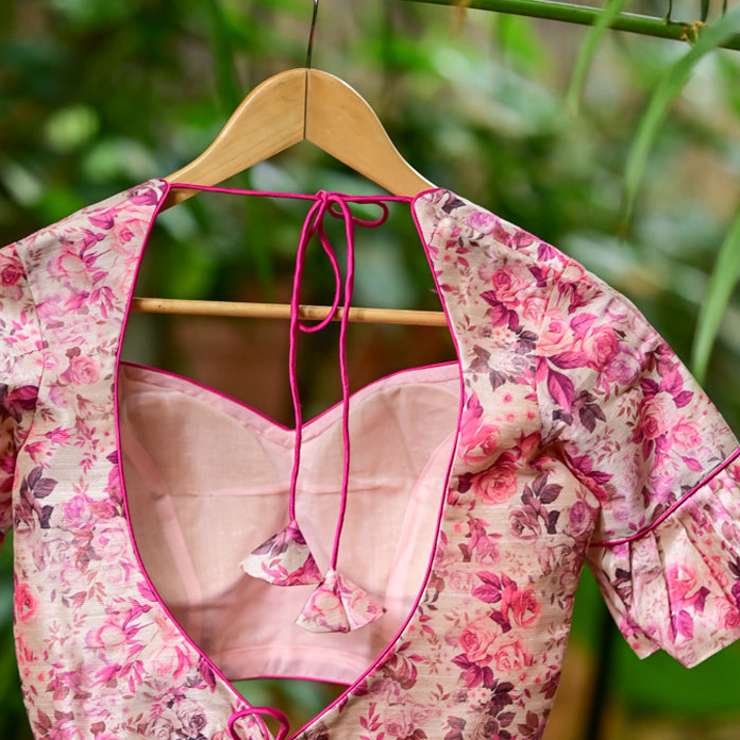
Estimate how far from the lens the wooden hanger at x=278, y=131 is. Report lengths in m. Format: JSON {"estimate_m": 1.388}
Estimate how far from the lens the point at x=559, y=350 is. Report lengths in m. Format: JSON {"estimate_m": 1.380}
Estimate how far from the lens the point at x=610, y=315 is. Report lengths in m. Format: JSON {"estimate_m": 1.381}
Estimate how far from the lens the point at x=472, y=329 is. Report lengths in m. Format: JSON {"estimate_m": 1.383}
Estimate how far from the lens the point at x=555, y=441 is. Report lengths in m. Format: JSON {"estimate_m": 1.390}
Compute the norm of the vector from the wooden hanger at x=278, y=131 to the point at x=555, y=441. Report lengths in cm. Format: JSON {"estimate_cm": 30.1}
